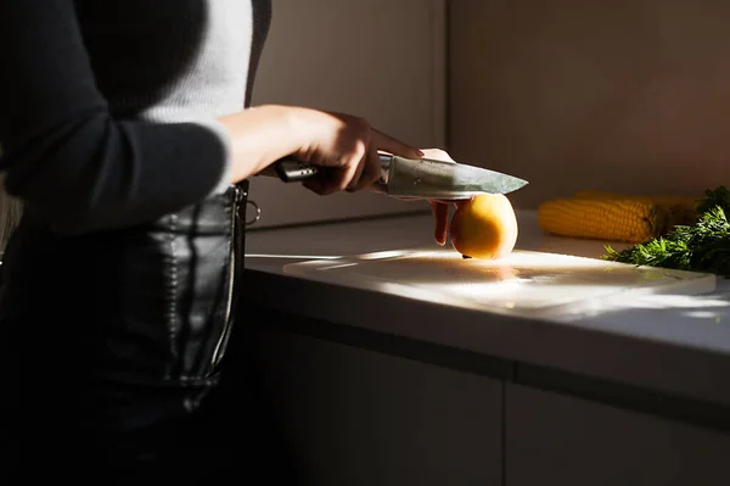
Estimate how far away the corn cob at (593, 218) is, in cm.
134.2
